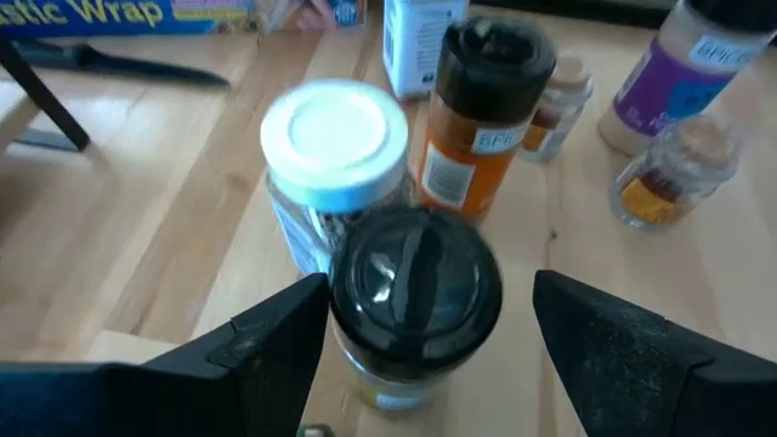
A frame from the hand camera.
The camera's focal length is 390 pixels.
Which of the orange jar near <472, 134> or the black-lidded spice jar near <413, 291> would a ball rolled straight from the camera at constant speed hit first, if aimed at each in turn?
the black-lidded spice jar
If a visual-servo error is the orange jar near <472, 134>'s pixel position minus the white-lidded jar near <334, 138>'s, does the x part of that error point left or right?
right
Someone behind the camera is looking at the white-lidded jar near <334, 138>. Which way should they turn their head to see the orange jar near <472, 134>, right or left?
right
